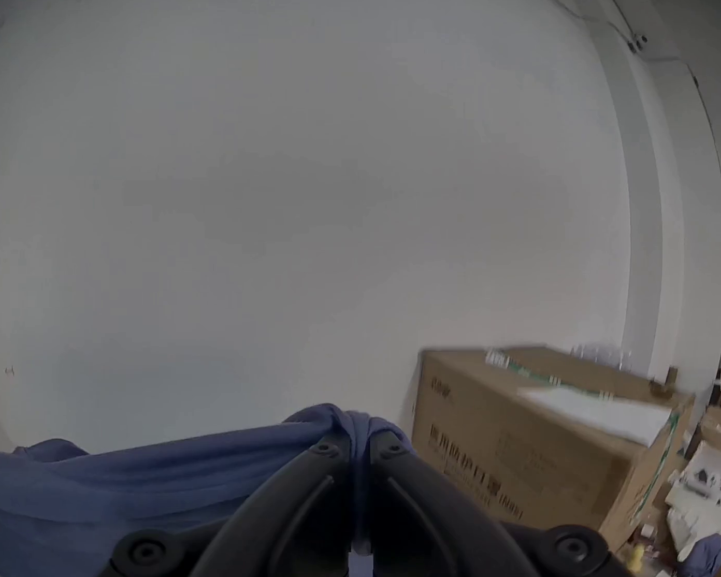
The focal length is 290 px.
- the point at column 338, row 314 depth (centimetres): 72.4
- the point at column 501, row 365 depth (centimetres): 74.2
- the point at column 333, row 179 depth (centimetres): 69.1
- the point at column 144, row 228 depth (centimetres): 55.9
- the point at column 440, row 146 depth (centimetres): 77.1
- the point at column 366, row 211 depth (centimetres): 72.3
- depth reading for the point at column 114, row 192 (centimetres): 52.2
